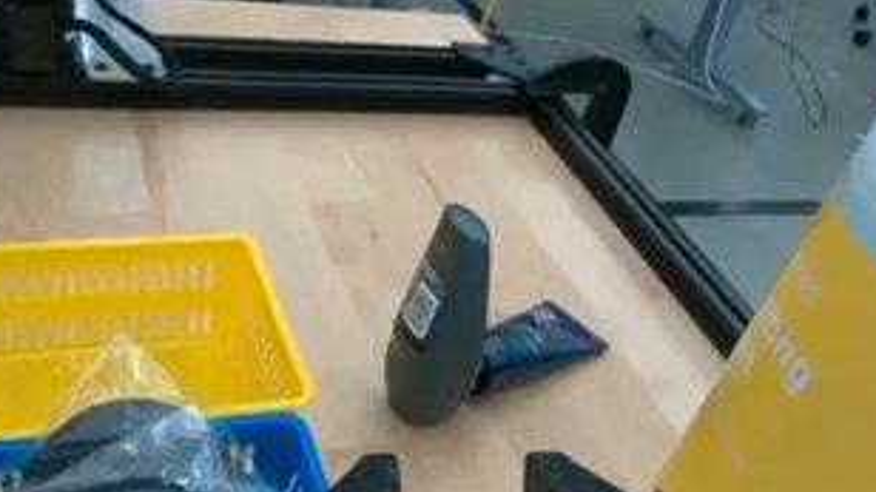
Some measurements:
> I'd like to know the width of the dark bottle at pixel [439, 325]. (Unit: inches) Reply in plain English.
Approximately 1.5 inches.
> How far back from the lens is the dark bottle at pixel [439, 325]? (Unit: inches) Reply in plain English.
Looks like 15.7 inches.
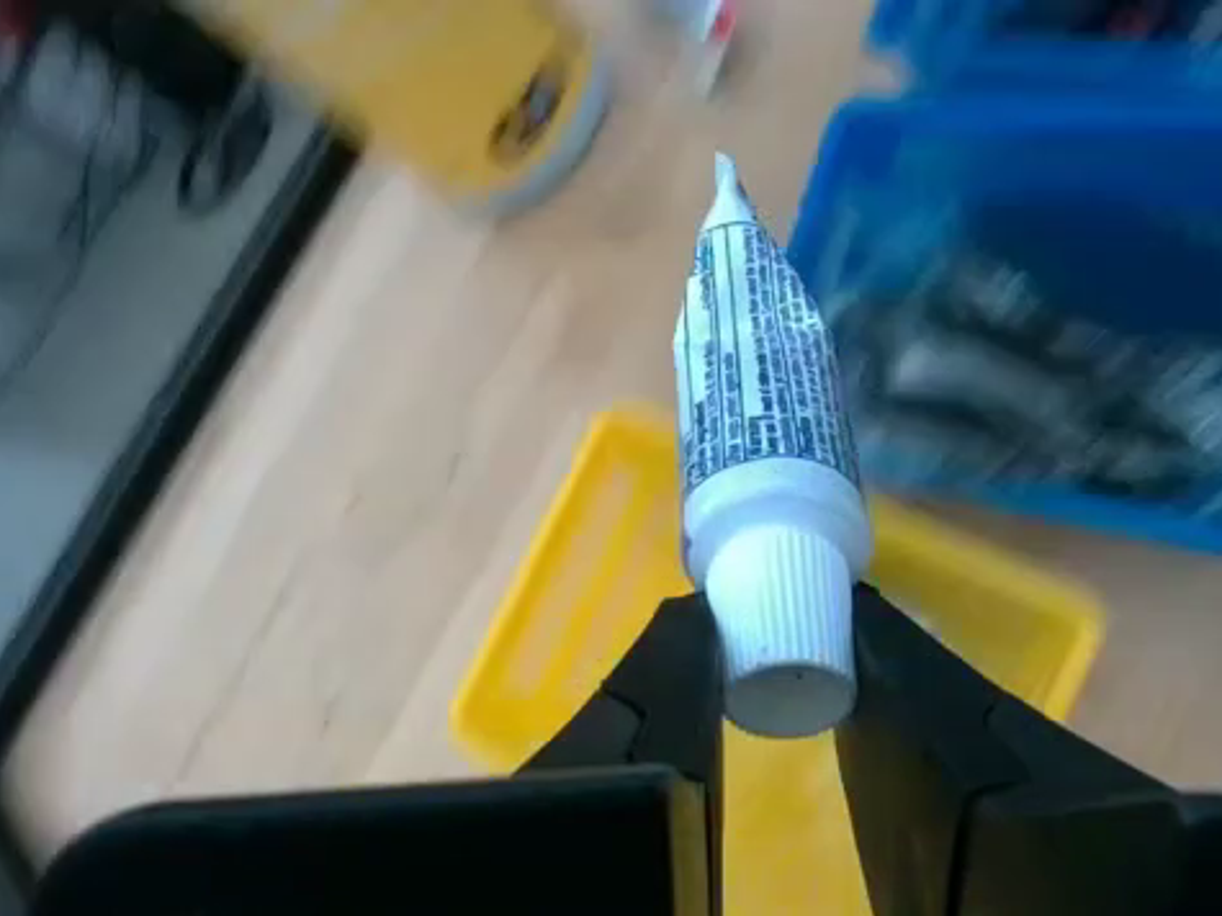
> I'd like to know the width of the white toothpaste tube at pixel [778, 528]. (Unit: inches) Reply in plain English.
Approximately 0.9 inches.
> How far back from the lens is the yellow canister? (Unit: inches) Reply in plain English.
Looks like 12.3 inches.
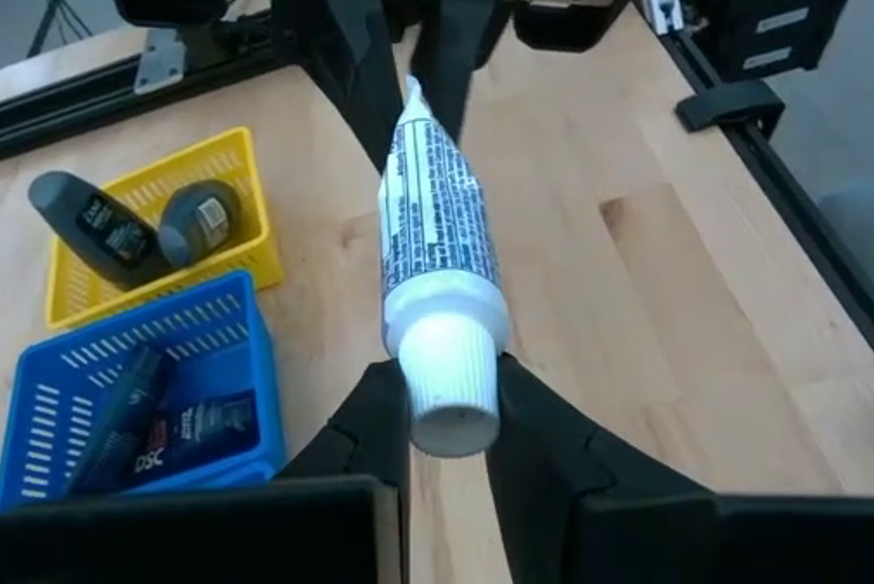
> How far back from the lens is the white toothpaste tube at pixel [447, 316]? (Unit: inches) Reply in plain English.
Looks like 3.8 inches.
